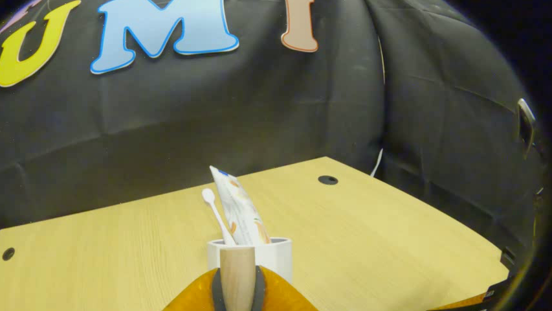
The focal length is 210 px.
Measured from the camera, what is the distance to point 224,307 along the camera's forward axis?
0.07 meters

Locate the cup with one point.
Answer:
[264, 256]

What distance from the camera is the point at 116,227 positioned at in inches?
13.99

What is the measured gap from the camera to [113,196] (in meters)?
0.45

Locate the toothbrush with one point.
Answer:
[216, 214]

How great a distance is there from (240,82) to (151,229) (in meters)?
0.50

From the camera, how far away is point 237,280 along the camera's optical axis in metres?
0.09

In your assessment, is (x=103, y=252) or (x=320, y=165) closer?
(x=103, y=252)

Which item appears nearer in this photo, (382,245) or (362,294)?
(362,294)

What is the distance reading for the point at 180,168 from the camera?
537mm

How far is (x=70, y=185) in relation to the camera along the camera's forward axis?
36.2 centimetres

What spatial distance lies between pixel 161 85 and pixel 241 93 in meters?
0.23

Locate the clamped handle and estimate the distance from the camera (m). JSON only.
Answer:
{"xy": [237, 286], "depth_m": 0.091}

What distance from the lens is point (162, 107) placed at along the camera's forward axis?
1.564ft

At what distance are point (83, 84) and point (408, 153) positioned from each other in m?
1.23

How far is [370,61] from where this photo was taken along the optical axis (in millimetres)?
821

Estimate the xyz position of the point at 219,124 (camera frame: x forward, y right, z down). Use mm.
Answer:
(563, -155, -101)

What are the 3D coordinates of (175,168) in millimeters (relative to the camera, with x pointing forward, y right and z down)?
(528, -281, 37)

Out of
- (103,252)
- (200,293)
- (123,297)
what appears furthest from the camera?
(103,252)

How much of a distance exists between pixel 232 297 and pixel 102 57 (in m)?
0.63
